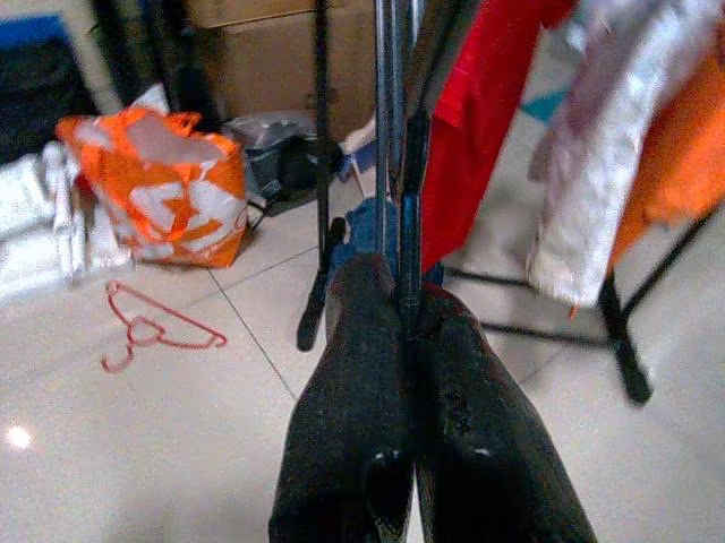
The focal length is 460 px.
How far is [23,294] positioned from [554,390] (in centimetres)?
115.2

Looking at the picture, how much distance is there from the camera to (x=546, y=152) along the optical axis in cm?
78.9

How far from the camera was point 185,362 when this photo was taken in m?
0.922

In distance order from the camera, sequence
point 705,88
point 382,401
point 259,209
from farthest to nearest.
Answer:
point 259,209
point 705,88
point 382,401

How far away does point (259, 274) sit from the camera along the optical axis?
3.522ft

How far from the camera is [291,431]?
6.2 centimetres

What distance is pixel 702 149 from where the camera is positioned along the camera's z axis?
0.483m

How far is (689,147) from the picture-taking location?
48.6 centimetres

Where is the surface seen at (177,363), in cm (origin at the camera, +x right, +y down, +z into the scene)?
(-36.8, 19.6, 92.0)

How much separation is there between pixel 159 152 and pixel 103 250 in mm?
336

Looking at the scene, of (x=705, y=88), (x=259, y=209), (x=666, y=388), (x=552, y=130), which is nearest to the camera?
(x=705, y=88)

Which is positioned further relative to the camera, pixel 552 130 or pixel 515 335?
pixel 515 335

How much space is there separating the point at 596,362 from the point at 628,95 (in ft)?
2.138

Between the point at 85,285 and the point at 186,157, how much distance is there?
426mm

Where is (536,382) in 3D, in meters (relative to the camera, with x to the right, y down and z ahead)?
(0.356, 0.236, 0.919)

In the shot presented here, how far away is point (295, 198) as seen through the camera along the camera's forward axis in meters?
1.199

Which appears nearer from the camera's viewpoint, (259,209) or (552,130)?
(552,130)

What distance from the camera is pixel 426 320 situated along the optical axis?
77 millimetres

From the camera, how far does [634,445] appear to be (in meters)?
0.844

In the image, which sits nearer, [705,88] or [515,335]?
[705,88]

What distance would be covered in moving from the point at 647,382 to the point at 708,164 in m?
0.548

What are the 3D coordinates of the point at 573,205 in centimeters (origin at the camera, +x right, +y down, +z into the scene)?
(25.5, -7.3, 54.3)

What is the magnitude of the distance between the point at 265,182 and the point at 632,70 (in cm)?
84.1
